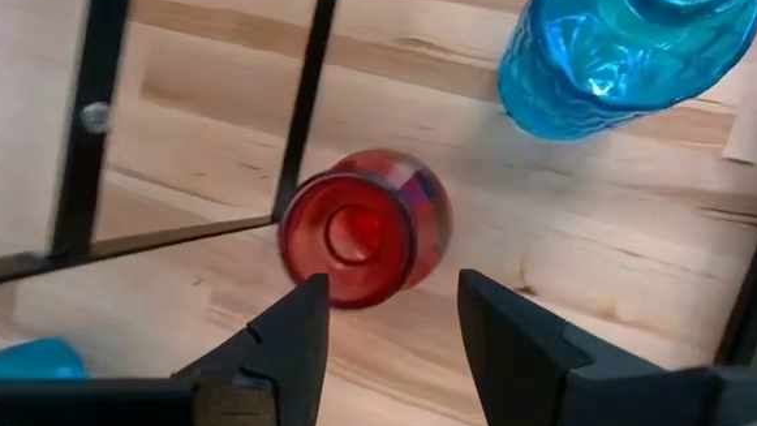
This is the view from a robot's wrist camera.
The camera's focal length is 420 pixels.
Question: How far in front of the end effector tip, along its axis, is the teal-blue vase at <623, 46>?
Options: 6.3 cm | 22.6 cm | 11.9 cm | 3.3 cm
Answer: 3.3 cm

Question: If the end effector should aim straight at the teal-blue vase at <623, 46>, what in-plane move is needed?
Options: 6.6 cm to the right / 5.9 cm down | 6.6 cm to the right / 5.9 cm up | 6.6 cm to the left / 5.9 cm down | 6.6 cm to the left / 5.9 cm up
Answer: 6.6 cm to the right / 5.9 cm up

